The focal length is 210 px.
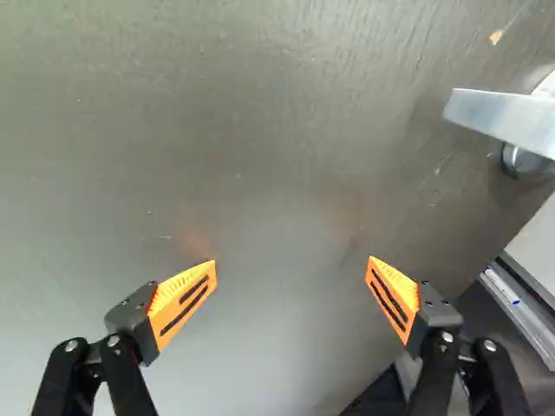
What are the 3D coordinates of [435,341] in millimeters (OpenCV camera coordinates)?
(75, 63, 102)

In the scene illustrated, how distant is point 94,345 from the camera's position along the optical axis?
101 millimetres

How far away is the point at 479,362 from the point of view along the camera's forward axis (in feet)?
0.31

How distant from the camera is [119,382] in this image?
0.08m

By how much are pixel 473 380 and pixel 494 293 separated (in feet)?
1.78

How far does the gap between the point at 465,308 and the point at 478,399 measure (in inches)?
33.56

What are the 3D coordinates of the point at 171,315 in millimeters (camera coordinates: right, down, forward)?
(-71, 62, 129)

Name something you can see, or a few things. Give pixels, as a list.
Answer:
- silver lever handle (499, 118)

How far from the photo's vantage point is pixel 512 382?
8.2 centimetres

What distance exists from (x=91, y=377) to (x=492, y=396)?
0.586 ft

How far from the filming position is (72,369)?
8.5 cm

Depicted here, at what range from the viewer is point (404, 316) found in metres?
0.13

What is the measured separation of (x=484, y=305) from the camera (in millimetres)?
646

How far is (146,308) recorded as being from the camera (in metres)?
0.12
